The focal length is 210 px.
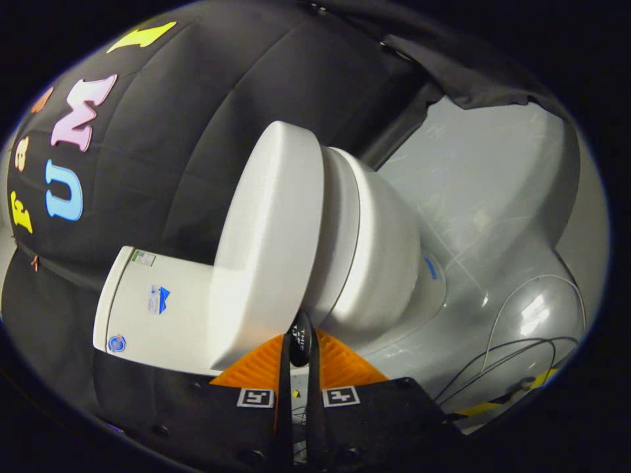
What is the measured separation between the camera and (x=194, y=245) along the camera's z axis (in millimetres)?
837

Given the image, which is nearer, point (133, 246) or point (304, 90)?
point (304, 90)

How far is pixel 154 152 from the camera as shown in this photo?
1.642 ft

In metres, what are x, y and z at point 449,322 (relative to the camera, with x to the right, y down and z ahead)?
(0.300, 0.213, 0.355)

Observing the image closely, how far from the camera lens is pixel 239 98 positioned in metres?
0.49

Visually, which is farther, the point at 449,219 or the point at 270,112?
the point at 270,112

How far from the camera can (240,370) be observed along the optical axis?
0.272 ft

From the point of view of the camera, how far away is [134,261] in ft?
1.46

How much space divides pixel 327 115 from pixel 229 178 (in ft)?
1.44

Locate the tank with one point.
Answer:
(156, 315)

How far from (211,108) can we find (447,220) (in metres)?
0.79

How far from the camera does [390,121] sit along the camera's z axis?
27.75 inches

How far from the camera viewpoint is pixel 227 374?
7.7cm

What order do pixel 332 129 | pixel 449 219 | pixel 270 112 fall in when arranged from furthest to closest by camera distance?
1. pixel 332 129
2. pixel 270 112
3. pixel 449 219

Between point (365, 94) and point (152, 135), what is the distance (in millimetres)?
764

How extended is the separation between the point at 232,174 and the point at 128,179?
421 mm

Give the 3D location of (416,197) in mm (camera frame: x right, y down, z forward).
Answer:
(314, -139, 593)

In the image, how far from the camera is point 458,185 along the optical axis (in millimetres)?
477
